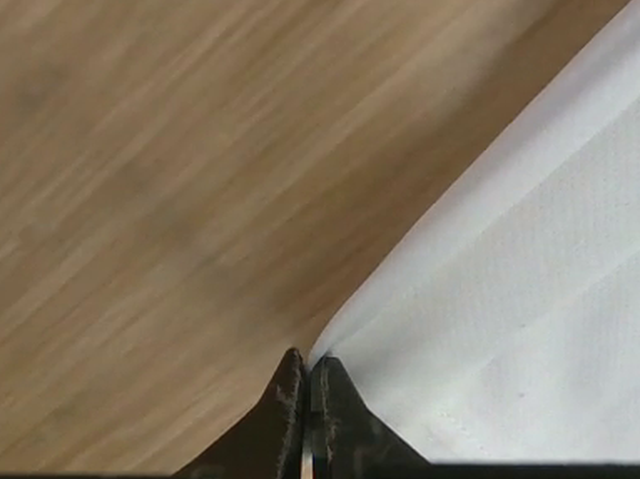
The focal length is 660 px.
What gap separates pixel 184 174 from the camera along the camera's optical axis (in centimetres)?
15.4

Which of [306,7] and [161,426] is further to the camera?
[161,426]

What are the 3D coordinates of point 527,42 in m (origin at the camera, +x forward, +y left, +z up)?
(0.138, -0.043, 0.041)

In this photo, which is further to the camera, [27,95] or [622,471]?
[27,95]

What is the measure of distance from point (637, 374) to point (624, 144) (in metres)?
0.06

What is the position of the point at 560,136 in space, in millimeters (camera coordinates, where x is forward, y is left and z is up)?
(137, -50, 21)

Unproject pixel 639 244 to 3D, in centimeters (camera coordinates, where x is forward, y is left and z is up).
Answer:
(14.7, -7.2, -0.1)

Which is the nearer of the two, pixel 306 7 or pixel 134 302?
pixel 306 7

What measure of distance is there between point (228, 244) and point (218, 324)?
0.02 m

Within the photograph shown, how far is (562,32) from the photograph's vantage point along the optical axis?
0.450ft

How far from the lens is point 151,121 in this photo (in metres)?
0.15

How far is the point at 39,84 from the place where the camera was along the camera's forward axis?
0.15 metres

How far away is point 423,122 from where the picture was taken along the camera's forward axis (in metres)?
0.14

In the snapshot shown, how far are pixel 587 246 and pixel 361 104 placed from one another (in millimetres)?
60

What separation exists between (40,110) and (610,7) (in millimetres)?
125

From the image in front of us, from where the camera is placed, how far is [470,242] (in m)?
0.15

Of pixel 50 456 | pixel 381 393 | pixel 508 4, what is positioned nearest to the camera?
pixel 508 4

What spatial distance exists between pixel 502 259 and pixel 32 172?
0.11m

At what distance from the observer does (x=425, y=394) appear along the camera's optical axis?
0.529 ft

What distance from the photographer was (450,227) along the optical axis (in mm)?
144

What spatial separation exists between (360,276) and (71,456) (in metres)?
0.10

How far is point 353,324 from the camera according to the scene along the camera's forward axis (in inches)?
5.78

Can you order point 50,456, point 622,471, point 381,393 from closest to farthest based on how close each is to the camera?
point 622,471 < point 381,393 < point 50,456
